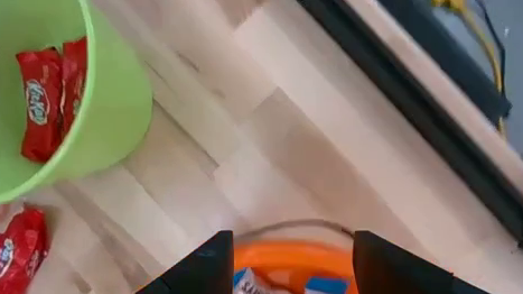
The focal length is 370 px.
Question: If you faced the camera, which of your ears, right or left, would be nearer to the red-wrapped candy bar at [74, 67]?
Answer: right

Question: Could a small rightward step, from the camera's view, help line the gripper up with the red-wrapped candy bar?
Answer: no

